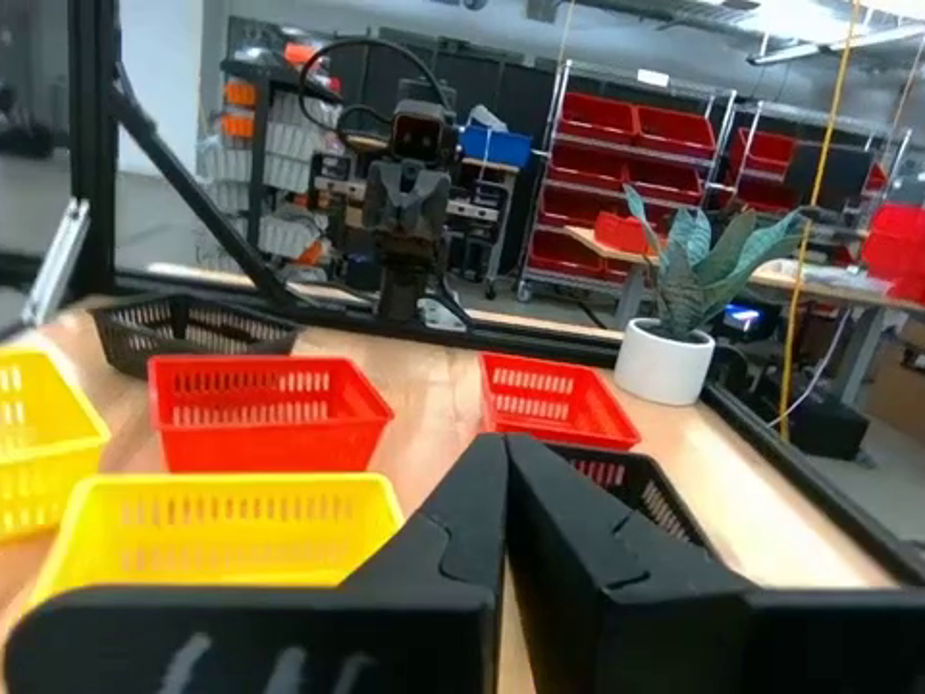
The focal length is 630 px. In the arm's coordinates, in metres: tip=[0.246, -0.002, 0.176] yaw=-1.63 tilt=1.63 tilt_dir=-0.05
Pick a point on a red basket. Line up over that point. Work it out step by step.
Red basket: pixel (297, 425)
Where the gripper would land: below the picture
Offset right in the picture: about -0.079 m
Offset up in the picture: about 0.257 m
Picture right, in the arm's axes = (cos(yaw), sin(yaw)) = (cos(-1.63), sin(-1.63)) = (-0.059, -0.998)
Picture up, in the arm's axes = (-sin(yaw), cos(yaw)) = (0.998, -0.059)
Move = offset right * picture right + offset up * picture up = -0.079 * (-0.059, -0.998) + 0.257 * (0.998, -0.059) = (0.261, 0.064) m
Target = tip + move = (0.246, -0.002) + (0.261, 0.064) = (0.507, 0.062) m
Length of the move = sqrt(0.261^2 + 0.064^2) = 0.269 m
Lined up before the move (within 0.02 m)? 0.269 >= 0.02, so no
